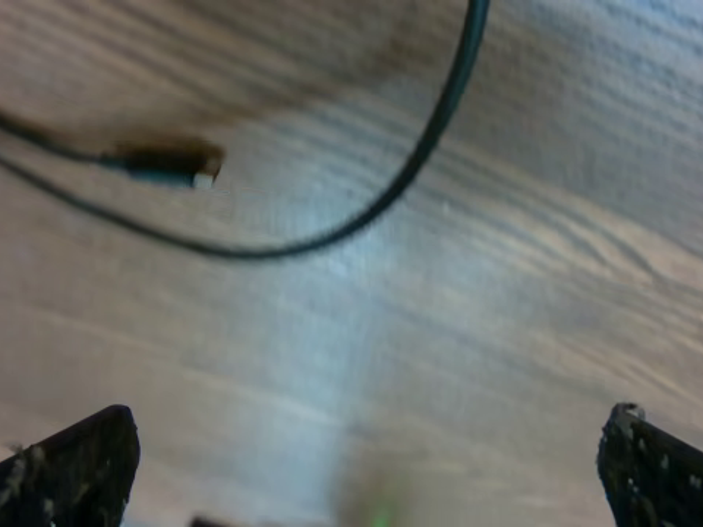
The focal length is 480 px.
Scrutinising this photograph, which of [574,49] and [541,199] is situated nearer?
[574,49]

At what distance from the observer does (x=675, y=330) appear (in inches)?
6.48

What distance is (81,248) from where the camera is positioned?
203 millimetres

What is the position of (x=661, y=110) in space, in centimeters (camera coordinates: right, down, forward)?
(8.2, -4.1, 12.2)

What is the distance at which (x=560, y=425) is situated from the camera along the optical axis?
21.1 cm

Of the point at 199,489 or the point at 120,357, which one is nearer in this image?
the point at 120,357

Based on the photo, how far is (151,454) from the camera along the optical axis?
31.5 cm

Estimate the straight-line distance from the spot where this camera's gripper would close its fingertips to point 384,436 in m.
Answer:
0.161

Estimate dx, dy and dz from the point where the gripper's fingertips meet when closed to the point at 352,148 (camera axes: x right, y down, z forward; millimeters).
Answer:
(-3, -70, 53)

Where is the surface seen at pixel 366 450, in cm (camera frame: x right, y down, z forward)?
(0.9, 10.1, 25.8)

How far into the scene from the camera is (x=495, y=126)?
13.4 cm

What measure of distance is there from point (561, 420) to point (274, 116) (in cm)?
17.7

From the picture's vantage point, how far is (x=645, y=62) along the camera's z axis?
116 mm

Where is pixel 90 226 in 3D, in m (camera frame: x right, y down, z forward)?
(-0.104, -0.015, 0.194)

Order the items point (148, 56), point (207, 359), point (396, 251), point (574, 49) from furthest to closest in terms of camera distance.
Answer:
point (207, 359)
point (396, 251)
point (148, 56)
point (574, 49)

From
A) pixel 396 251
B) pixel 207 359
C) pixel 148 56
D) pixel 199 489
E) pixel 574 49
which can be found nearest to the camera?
pixel 574 49

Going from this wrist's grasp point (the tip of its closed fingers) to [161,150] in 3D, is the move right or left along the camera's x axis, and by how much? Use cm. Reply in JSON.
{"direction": "left", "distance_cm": 6.7}

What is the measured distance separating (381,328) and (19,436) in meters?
0.299

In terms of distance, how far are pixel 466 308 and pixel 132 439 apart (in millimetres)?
122

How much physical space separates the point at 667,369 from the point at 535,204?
0.093 meters

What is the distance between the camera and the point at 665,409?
0.626 ft

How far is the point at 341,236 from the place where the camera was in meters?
0.170

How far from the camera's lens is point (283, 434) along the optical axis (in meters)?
0.264

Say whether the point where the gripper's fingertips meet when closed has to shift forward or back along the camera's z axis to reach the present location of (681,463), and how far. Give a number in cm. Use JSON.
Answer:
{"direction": "back", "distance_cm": 2.6}

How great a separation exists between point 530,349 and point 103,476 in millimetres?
152

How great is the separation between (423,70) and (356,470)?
22.6 centimetres
